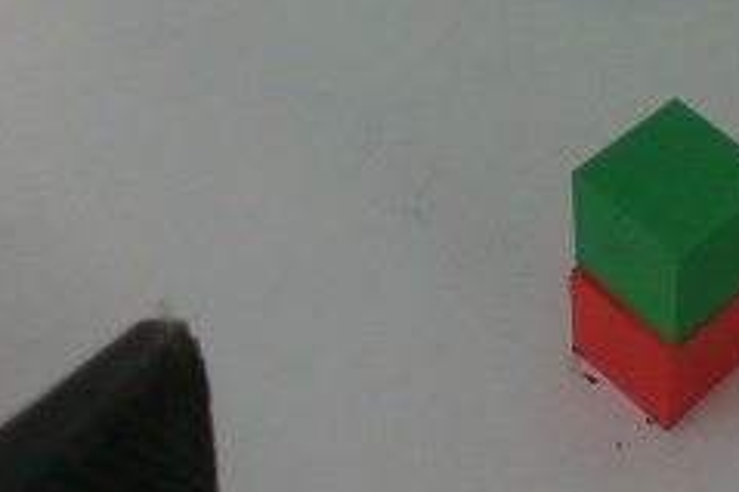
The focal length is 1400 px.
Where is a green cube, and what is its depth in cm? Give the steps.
Location: (672, 193)
Endpoints: (611, 288), (737, 144)
Size in pixels = √((737 − 611)² + (288 − 144)²) = 191 px
Real size ≈ 6.5 cm
Depth = focal length × real size / size in pixels = 1400 × 6.5 / 191 = 47.6 cm
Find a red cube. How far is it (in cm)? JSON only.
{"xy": [666, 372], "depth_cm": 48.5}
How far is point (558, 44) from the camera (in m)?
0.64
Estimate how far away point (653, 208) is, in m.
0.45
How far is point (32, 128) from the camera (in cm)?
61.4
